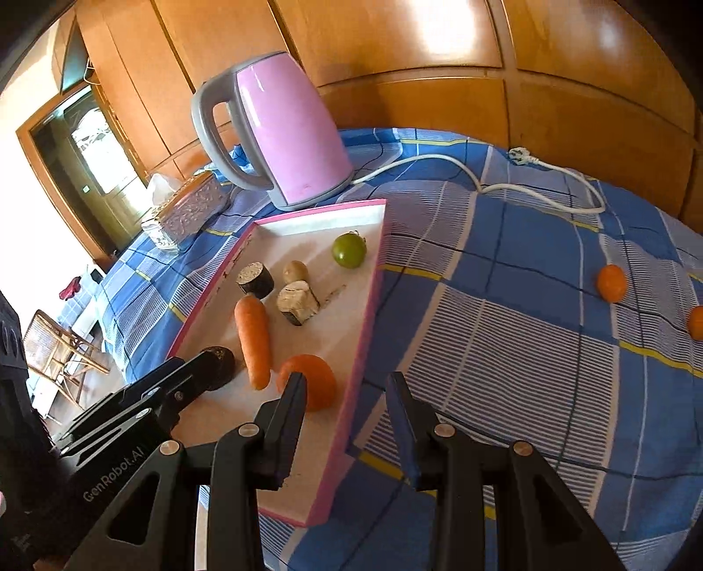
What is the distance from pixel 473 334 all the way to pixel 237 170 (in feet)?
1.07

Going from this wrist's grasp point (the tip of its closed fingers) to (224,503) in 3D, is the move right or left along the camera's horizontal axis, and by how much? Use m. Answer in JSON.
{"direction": "left", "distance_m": 0.030}

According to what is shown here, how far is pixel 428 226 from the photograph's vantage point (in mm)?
277

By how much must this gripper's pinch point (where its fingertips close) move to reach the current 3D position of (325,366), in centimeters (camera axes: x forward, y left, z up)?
(4.1, 1.4, -0.2)

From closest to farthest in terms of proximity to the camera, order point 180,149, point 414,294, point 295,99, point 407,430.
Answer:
1. point 407,430
2. point 414,294
3. point 295,99
4. point 180,149

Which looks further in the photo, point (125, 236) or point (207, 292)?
point (125, 236)

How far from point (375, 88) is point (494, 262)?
0.39 metres

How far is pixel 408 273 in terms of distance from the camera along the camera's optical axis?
0.782 feet

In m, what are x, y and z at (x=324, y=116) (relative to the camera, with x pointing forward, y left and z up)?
(0.307, 0.028, 0.264)

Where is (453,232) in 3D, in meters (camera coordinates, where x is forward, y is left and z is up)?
(0.261, -0.114, 0.077)

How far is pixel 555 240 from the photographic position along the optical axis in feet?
0.70

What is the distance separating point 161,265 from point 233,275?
11.97 inches

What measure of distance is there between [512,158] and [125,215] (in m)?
4.30

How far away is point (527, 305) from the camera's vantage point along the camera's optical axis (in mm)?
188

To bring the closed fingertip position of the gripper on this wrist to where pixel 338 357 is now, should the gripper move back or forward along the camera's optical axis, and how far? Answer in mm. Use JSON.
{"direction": "forward", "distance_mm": 74}

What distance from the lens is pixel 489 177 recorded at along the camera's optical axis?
30.4cm

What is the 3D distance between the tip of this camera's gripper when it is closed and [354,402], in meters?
0.05

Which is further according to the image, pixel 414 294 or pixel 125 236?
pixel 125 236

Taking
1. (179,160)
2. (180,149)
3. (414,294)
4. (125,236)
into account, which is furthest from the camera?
(125,236)

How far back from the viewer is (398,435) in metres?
0.09

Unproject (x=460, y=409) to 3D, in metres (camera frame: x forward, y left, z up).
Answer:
(0.154, -0.074, -0.066)

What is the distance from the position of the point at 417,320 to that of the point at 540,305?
110mm

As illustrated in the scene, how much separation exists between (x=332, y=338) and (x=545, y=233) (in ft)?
0.80

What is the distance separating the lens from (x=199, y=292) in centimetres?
33.0

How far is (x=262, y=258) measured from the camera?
0.32 metres

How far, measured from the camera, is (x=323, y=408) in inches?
6.88

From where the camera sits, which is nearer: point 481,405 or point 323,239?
point 481,405
